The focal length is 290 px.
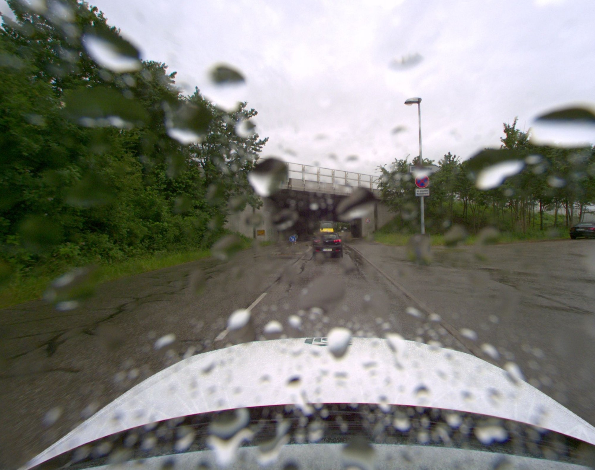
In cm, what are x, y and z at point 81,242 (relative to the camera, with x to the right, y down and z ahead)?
(-820, 26, 1186)

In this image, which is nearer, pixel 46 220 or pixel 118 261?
pixel 46 220

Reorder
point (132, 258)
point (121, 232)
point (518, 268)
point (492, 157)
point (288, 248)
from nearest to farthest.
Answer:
1. point (518, 268)
2. point (132, 258)
3. point (121, 232)
4. point (288, 248)
5. point (492, 157)

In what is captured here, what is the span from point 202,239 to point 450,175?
28.4 m

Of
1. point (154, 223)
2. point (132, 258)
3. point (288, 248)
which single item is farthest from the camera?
point (288, 248)

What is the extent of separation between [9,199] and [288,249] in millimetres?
13221

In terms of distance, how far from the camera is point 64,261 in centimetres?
939

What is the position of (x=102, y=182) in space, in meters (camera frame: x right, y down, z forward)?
(-6.46, -1.75, 10.26)

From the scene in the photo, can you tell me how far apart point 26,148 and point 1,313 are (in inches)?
168

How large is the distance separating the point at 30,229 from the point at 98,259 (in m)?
2.49

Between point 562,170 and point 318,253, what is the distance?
95.8 feet

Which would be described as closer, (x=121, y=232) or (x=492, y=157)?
(x=121, y=232)

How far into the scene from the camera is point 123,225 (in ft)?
41.7

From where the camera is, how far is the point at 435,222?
42.4 meters

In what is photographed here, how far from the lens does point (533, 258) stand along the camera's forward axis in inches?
449

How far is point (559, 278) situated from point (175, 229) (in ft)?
56.5

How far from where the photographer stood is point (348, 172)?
44028 mm

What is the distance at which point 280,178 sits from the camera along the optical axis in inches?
1561

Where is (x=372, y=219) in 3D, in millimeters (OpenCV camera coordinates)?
(12843, -2536, 47295)

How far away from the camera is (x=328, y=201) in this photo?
49.1m

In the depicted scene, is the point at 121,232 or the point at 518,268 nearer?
the point at 518,268

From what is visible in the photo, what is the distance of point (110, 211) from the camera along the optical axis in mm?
13072

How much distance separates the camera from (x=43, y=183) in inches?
357
